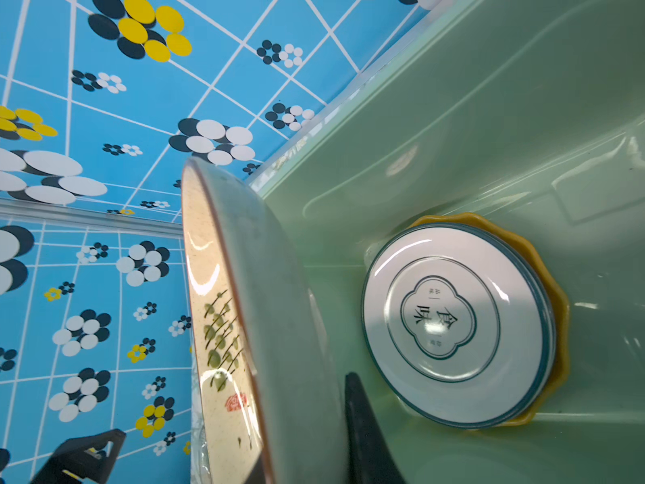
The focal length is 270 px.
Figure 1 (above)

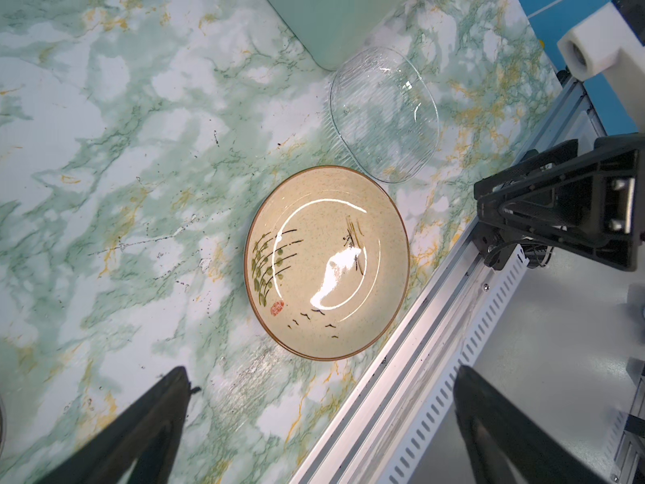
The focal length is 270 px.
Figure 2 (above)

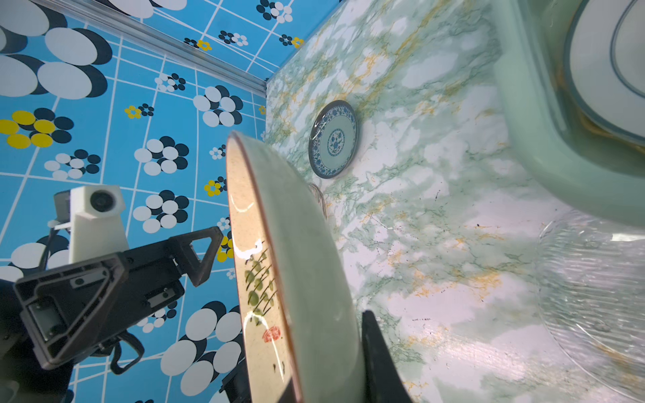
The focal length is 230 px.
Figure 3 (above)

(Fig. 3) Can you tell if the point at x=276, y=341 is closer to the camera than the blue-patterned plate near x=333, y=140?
Yes.
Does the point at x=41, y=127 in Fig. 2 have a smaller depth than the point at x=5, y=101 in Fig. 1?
Yes.
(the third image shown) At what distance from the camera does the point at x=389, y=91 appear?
38.5cm.
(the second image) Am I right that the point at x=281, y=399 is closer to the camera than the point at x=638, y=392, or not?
Yes.
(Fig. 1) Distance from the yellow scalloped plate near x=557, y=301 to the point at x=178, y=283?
97.6cm.
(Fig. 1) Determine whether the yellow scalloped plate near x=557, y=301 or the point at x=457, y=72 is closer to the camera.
The point at x=457, y=72.
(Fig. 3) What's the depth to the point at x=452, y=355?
28.1cm.
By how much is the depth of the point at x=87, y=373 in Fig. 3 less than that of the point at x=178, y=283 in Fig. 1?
42.9cm.
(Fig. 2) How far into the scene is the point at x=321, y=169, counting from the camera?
26.0cm.
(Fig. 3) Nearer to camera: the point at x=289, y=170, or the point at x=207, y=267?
The point at x=289, y=170.
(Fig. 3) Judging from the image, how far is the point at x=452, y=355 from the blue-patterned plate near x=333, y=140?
39.0cm.
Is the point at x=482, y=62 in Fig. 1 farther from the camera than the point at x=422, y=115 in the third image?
No.
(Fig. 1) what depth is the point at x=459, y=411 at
25.2cm.
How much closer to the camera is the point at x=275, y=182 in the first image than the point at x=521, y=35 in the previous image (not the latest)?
20.9cm.
